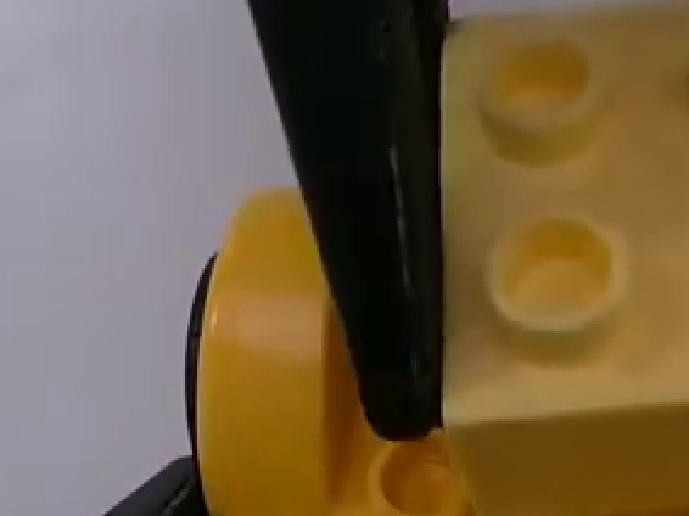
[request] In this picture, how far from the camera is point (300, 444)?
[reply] 8.0 cm
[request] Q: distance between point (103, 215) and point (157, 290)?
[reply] 1.6 cm
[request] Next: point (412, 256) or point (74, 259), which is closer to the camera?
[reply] point (412, 256)
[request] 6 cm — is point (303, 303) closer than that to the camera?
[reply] no
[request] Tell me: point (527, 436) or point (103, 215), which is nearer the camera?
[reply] point (527, 436)
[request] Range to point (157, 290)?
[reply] 13.0 cm
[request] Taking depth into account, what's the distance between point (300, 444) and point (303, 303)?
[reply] 1.1 cm
